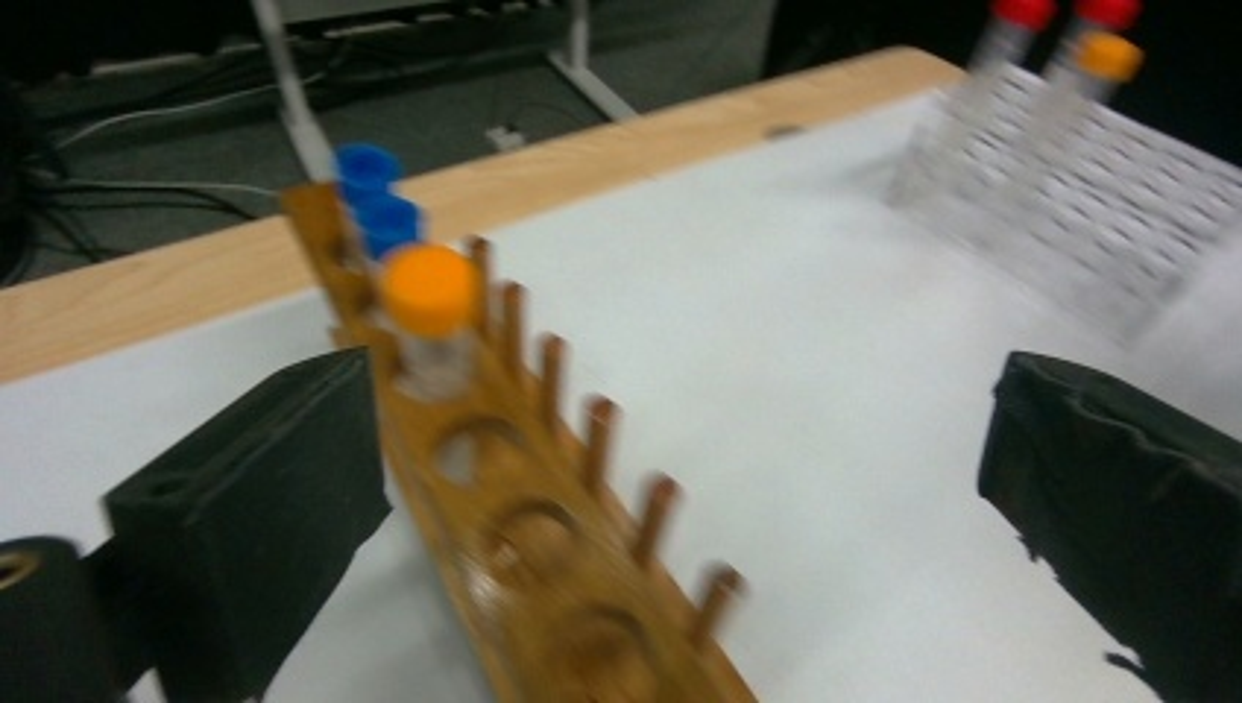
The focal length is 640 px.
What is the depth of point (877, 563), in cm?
24.2
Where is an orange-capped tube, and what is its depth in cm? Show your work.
Position in the image: (429, 279)
Edge pixels: (393, 322), (470, 322)
Size in pixels = 470 - 393 = 77 px
Real size ≈ 1.7 cm
Distance = focal length · real size / size in pixels = 640 · 1.7 / 77 = 14.1 cm
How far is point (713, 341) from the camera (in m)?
0.32
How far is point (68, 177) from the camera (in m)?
1.33
